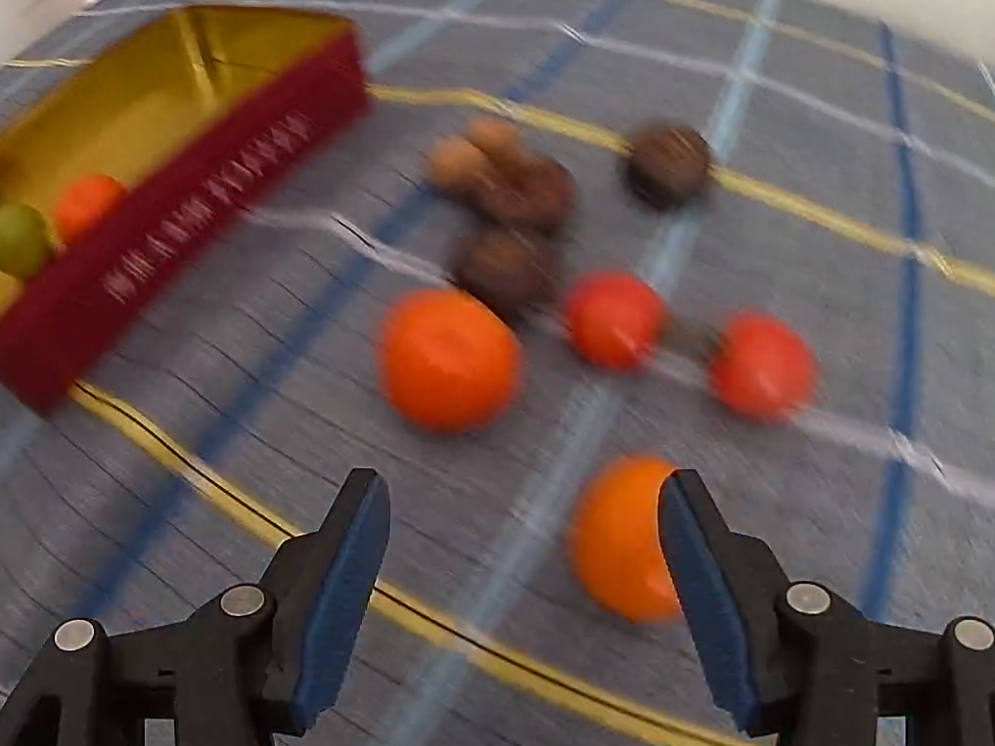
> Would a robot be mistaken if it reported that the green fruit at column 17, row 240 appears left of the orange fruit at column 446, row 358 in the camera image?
No.
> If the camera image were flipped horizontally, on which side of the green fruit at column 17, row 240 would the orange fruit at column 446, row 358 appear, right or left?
Left.
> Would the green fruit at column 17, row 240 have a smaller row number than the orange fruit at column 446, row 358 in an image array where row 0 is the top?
Yes.
